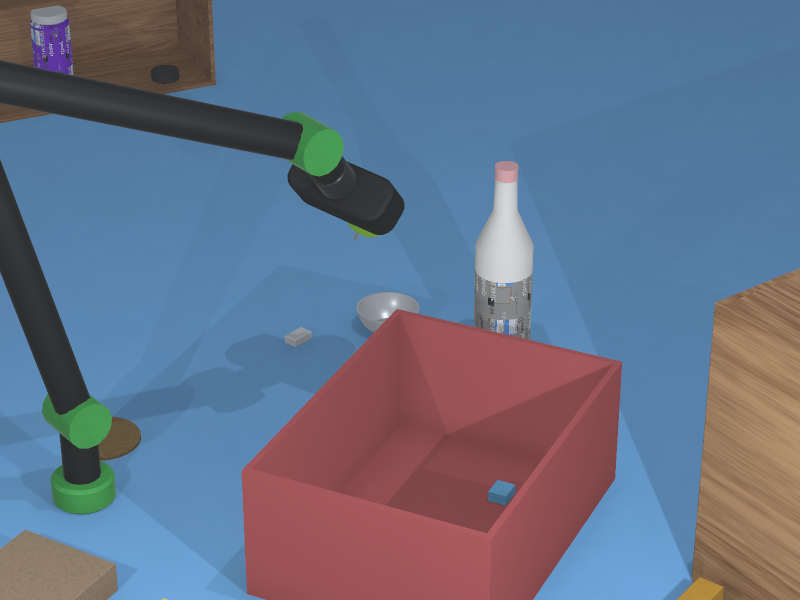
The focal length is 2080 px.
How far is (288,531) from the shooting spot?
230.6cm

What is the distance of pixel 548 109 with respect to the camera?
3.555m

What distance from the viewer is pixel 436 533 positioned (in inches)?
87.11

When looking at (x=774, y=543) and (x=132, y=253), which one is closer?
(x=774, y=543)

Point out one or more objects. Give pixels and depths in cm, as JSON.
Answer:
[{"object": "block", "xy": [501, 492], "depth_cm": 252.3}, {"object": "bowl", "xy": [383, 307], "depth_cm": 292.6}]

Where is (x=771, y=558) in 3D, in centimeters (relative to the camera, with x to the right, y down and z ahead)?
(40.6, 28.2, 226.8)

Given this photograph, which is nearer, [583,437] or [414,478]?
[583,437]

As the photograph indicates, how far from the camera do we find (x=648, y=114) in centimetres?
353.6

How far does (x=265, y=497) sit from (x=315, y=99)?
4.632ft

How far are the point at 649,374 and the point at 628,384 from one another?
4.0cm

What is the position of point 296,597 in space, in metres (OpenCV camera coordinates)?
(-0.117, 0.336, 2.346)

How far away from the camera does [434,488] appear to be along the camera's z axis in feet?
8.392

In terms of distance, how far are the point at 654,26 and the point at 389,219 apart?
1.475 metres

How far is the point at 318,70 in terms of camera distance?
370.2 centimetres

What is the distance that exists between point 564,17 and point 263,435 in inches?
59.86

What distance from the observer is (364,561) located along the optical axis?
227.6 cm

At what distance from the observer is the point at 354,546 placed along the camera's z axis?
7.456 feet

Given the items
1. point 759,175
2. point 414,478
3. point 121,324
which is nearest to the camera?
point 414,478
